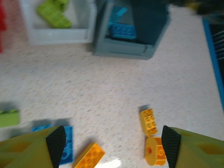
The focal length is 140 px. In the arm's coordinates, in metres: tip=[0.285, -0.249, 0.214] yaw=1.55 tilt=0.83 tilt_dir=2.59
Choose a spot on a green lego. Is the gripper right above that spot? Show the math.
Green lego: at (8, 117)
Where the gripper would land: (64, 120)
Gap right in the image ≈ -0.087 m
Gap up in the image ≈ 0.007 m
Image right, in the arm's axes = (cos(yaw), sin(yaw)) = (cos(1.55), sin(1.55)) = (0.021, 1.000)
Image up, in the arm's axes = (-sin(yaw), cos(yaw)) = (-1.000, 0.021)
Move = gap right * image right + gap up * image up = -0.087 * (0.021, 1.000) + 0.007 * (-1.000, 0.021) = (-0.009, -0.087) m
Goal = tip + move = (0.285, -0.249) + (-0.009, -0.087) = (0.276, -0.336) m
Length of the move = sqrt((-0.009)^2 + (-0.087)^2) = 0.087 m
Lined up (within 0.02 m)? 0.087 >= 0.02, so no
